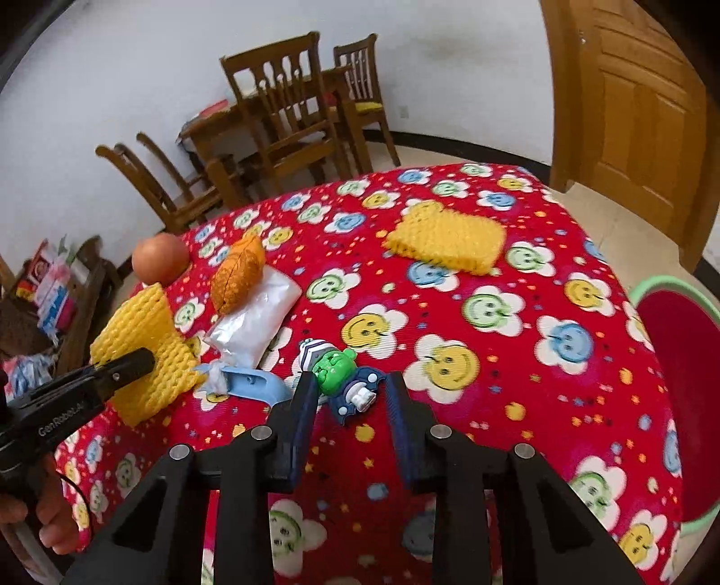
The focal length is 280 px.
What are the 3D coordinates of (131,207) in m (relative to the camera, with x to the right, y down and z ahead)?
(-1.822, -0.828, 1.620)

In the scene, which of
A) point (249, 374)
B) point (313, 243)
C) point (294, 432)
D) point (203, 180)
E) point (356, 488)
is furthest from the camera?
point (203, 180)

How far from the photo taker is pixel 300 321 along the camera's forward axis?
0.181 meters

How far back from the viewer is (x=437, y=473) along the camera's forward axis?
62mm

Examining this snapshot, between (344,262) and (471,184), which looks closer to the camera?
(344,262)

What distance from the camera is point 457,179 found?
0.854 ft

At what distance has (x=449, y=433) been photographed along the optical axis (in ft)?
0.237

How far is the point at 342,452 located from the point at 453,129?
1.906m

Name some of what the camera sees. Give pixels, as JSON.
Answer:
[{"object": "clear plastic bag", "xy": [257, 317]}]

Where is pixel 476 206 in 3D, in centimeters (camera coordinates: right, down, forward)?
(11.0, -9.1, 22.1)

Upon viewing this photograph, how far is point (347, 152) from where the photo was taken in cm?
137.8

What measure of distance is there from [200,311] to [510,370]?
24.2 cm

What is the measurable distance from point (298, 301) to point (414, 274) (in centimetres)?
8.2

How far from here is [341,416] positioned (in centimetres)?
12.0

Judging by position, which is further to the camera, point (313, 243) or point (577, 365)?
point (313, 243)

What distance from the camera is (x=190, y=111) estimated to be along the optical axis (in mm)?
1440

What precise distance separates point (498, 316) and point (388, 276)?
7.9 cm

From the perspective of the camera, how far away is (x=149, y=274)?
0.263 meters
